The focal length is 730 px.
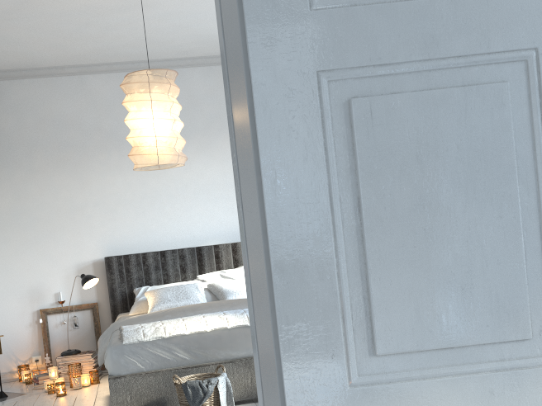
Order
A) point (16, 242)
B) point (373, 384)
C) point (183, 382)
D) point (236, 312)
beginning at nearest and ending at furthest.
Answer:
point (373, 384) → point (183, 382) → point (236, 312) → point (16, 242)

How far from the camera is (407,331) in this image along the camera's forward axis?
139 centimetres

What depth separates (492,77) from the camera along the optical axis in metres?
1.41

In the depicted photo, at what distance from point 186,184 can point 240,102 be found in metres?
5.51

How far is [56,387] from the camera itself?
5776mm

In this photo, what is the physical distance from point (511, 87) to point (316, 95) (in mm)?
372

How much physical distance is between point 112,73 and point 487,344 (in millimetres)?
6037

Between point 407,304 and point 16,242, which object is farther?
point 16,242

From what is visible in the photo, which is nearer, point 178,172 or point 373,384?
point 373,384

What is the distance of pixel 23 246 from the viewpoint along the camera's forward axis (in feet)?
22.0

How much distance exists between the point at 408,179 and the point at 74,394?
16.4 feet

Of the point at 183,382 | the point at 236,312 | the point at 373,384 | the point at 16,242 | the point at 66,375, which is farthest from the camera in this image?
the point at 16,242

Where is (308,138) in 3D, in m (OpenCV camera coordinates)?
(0.07, -0.12, 1.39)

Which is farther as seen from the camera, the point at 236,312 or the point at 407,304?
the point at 236,312

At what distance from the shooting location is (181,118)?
7032mm

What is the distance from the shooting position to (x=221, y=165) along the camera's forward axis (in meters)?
7.08

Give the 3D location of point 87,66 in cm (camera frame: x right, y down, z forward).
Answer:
(-168, -125, 681)

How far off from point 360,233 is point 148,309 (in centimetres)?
513

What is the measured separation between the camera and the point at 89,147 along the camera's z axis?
22.5ft

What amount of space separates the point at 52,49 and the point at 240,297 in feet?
8.49

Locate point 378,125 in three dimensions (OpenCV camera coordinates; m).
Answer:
(0.20, -0.15, 1.40)

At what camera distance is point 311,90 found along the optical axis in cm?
140

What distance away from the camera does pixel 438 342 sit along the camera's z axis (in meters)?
1.39
